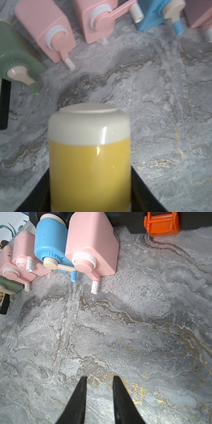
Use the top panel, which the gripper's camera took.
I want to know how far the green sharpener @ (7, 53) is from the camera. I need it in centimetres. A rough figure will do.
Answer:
14 cm or so.
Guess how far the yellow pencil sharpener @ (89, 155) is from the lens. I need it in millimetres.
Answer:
The yellow pencil sharpener @ (89, 155) sits about 60 mm away.
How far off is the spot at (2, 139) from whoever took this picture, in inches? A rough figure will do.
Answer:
About 8 in.
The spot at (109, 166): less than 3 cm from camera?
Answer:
Nope
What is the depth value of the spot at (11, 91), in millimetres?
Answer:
212 mm.
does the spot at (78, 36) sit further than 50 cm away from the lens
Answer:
Nope
